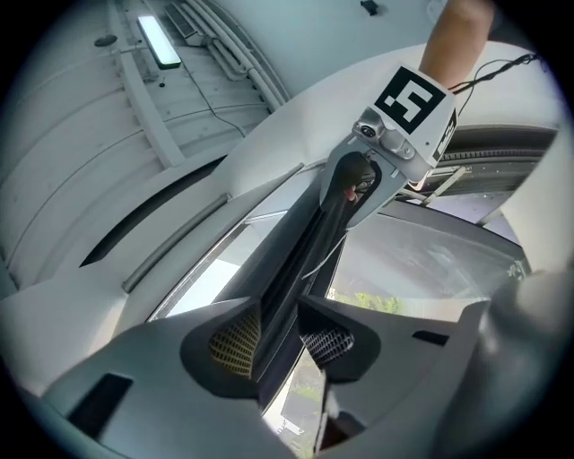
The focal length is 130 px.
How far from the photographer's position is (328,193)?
181 mm

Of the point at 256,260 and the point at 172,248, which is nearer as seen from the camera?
the point at 256,260

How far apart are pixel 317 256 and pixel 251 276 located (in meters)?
0.087

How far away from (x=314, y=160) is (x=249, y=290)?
43.4cm

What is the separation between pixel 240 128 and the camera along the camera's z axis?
1133 millimetres

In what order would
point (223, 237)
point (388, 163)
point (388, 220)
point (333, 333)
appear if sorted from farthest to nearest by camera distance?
point (388, 220)
point (223, 237)
point (388, 163)
point (333, 333)

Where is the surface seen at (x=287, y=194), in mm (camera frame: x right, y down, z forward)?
(11, -143, 540)

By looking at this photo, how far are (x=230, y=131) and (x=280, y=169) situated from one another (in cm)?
111.0

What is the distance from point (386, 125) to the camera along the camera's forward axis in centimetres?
10.2

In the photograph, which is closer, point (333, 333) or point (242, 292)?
point (333, 333)

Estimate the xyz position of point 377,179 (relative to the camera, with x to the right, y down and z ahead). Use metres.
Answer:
(0.107, -0.058, 0.134)

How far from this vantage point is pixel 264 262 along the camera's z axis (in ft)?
0.522

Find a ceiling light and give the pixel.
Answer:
(161, 40)

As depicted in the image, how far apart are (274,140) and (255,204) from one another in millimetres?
315

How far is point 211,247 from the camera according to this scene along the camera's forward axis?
19.8cm

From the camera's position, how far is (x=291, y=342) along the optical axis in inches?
4.65

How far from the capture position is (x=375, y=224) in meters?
0.378

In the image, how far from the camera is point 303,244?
0.613ft
